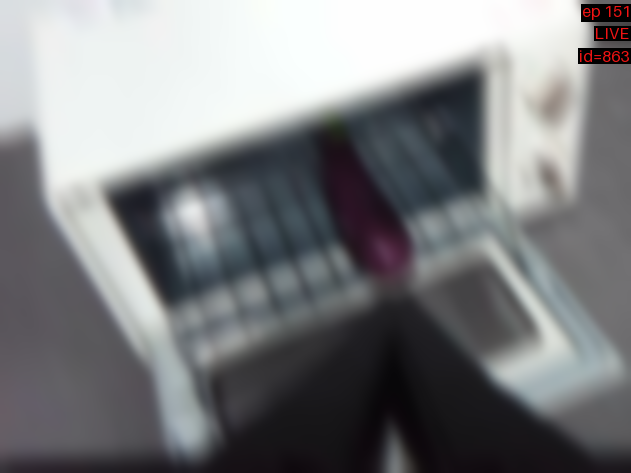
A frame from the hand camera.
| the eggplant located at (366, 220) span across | 42 millimeters |
